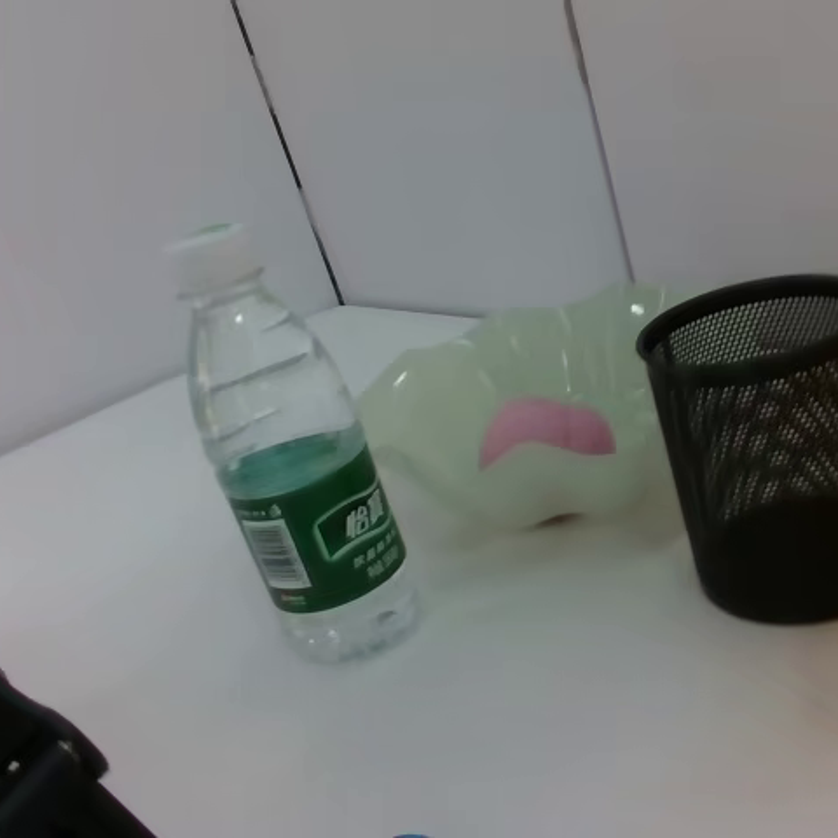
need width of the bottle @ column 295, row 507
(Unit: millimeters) 57 mm.
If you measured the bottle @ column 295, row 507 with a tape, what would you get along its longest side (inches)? 7.0 in.
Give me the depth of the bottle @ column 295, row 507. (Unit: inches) 15.9 in.
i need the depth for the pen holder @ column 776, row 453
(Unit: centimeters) 35.1 cm.
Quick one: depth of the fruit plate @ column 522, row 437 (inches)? 18.8 in.
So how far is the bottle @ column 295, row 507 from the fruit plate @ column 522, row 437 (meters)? 0.117 m.
